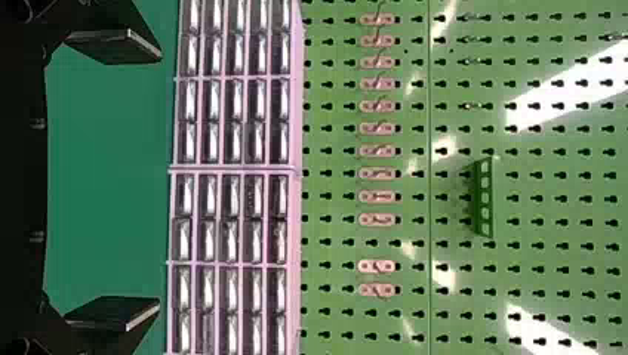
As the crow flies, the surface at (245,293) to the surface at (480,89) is 636 mm.
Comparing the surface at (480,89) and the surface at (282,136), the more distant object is the surface at (480,89).
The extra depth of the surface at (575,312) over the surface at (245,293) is 99 mm.
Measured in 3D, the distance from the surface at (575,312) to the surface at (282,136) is 692 mm.
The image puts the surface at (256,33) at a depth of 570 mm.
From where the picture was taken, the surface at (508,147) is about 678 mm away.
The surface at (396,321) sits 673 mm from the camera.
